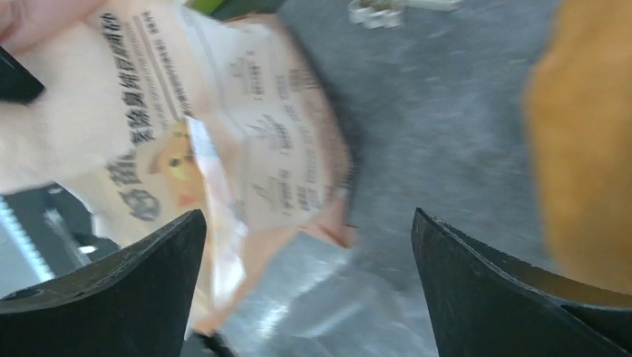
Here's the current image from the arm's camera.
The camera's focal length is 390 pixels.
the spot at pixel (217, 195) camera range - 21.0 centimetres
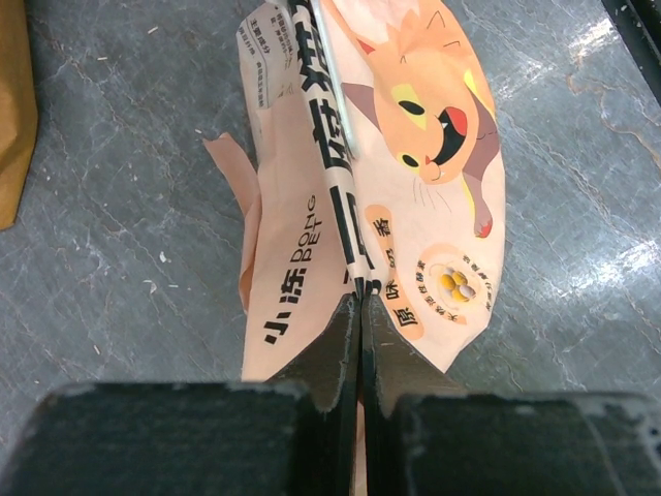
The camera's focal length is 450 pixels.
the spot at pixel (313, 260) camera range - 18.0 centimetres
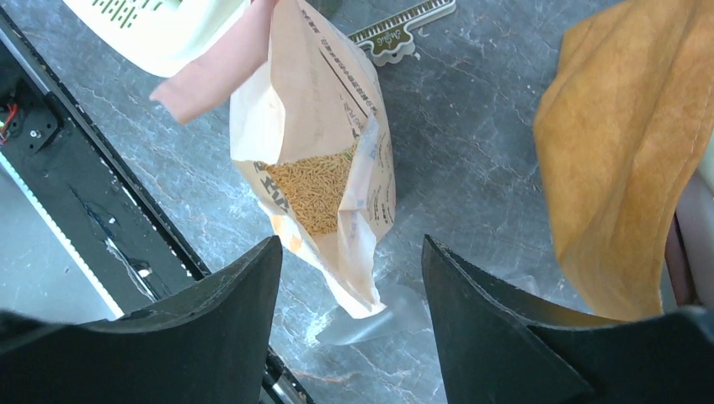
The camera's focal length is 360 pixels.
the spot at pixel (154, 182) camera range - 45.9 centimetres
